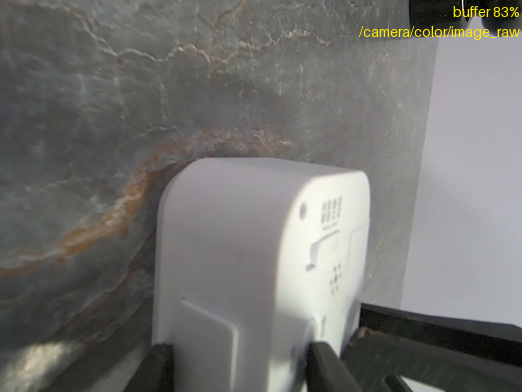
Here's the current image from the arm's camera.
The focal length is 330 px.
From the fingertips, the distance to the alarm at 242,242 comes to 0.04 m.
